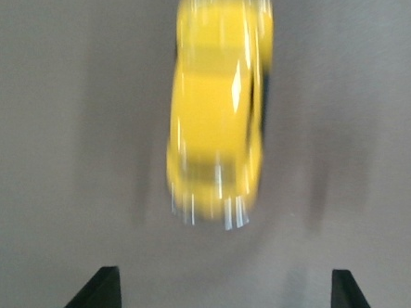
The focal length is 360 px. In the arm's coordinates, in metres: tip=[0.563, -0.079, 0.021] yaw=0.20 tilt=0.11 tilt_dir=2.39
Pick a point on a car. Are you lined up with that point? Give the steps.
Car: pixel (219, 143)
Going straight down, the gripper lands at: (235, 256)
Offset right in the picture ≈ 0.000 m
Offset up in the picture ≈ 0.061 m
Picture right, in the arm's axes = (cos(yaw), sin(yaw)) = (cos(0.20), sin(0.20)) = (0.980, 0.199)
Picture up, in the arm's axes = (-sin(yaw), cos(yaw)) = (-0.199, 0.980)
Move = offset right * picture right + offset up * picture up = 0.000 * (0.980, 0.199) + 0.061 * (-0.199, 0.980) = (-0.012, 0.060) m
Goal = tip + move = (0.563, -0.079) + (-0.012, 0.060) = (0.551, -0.019) m
Distance to move = sqrt((-0.012)^2 + 0.060^2) = 0.061 m
Lined up (within 0.02 m)? 0.061 >= 0.02, so no
